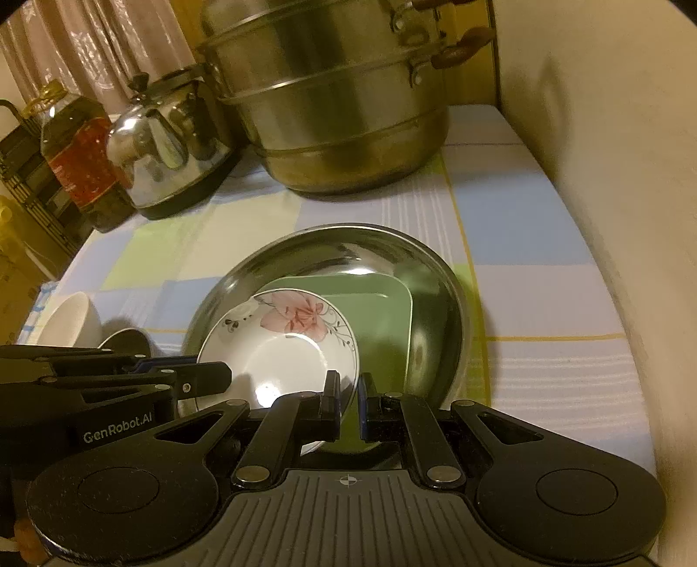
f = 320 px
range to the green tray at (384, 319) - 23 centimeters
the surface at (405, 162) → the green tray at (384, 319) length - 19 centimeters
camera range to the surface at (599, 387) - 16 centimeters
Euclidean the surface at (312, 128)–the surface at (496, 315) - 24 centimeters
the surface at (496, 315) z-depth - 22 centimeters
